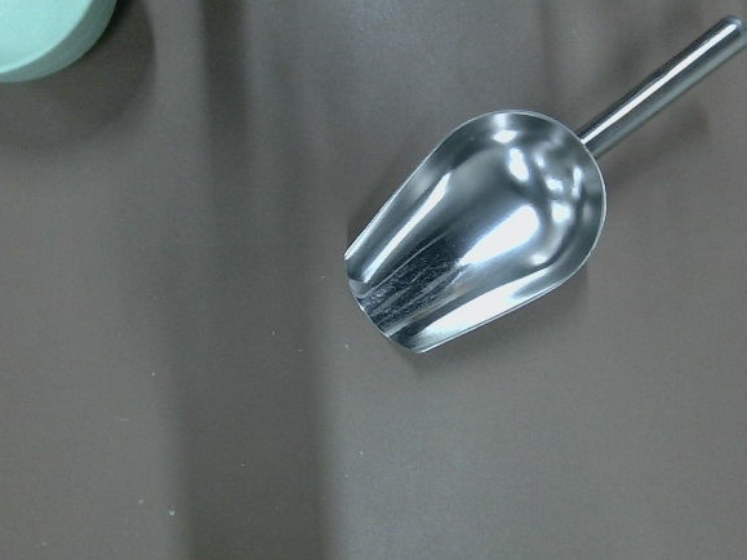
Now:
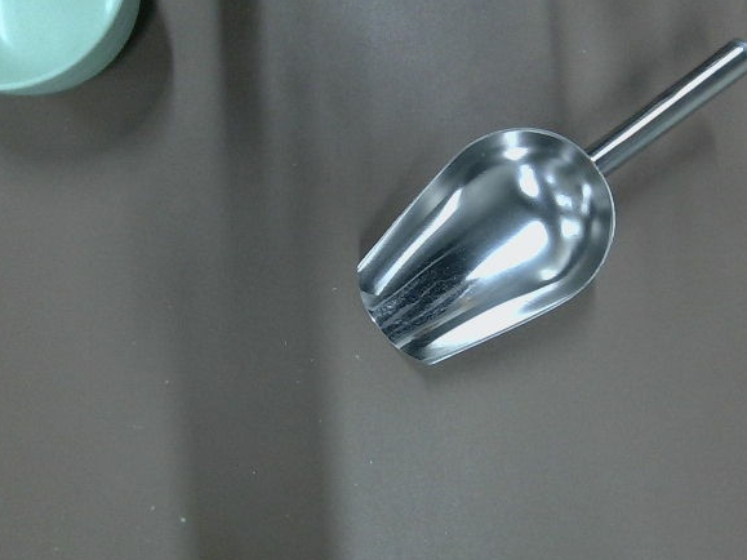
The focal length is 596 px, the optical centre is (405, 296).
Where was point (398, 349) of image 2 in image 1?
[387, 337]
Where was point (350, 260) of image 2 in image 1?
[338, 247]
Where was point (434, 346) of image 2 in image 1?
[424, 334]
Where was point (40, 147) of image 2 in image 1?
[21, 137]
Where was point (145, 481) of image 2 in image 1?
[133, 475]
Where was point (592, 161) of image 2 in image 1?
[583, 144]
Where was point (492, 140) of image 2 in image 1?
[481, 122]
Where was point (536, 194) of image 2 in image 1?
[526, 178]
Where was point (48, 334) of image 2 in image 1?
[32, 327]
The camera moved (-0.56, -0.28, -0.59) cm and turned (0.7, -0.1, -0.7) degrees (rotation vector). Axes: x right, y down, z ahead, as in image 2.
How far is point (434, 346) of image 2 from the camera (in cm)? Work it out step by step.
In image 1: (424, 334)
Lens distortion: small
Without the rotation = (424, 334) rotated by (-0.7, 0.1, 0.7) degrees = (425, 342)
Shift in x = 425 − 434 = -9 px, too small to triangulate
Estimated depth ≈ 34.1 cm
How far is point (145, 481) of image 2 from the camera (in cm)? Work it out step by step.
In image 1: (133, 475)
Lens distortion: small
Without the rotation = (133, 475) rotated by (-0.7, 0.1, 0.7) degrees = (131, 479)
Shift in x = 131 − 145 = -14 px
Pixels from centre = 131 − 405 = -274 px
Depth = (focal length × move right − pixels from centre × move ahead) ÷ shift = (596 × (-0.56) − (-274) × (-0.59)) ÷ (-14) = (-333.76 − 161.66) ÷ (-14) = -495.42 ÷ (-14) = 35.4 cm
